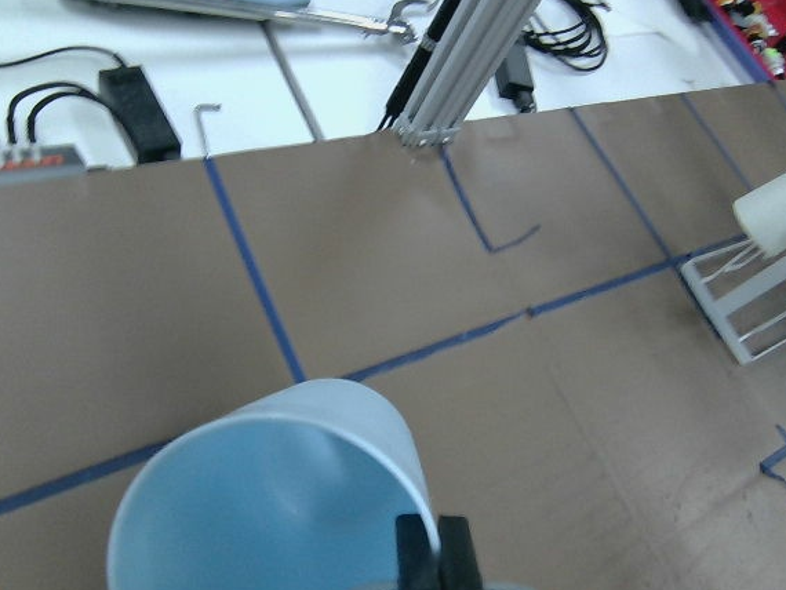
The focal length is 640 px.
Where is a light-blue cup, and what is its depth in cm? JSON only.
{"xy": [264, 512], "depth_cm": 20.5}
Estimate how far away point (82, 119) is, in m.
0.639
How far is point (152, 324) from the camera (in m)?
0.495
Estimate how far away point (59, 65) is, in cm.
66.0
